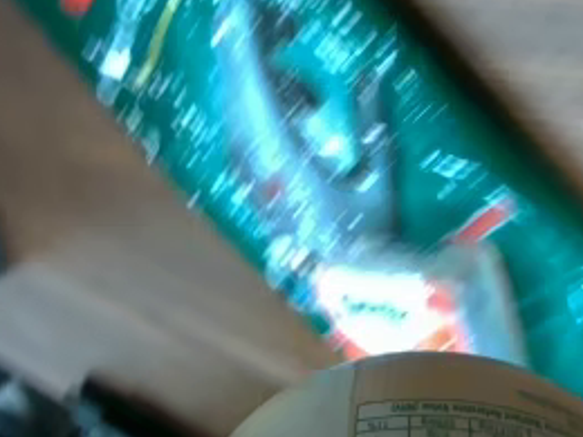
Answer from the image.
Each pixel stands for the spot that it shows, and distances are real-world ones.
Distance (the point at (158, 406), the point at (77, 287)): 9.4 cm
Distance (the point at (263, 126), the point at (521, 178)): 9.2 cm
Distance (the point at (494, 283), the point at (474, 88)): 5.4 cm
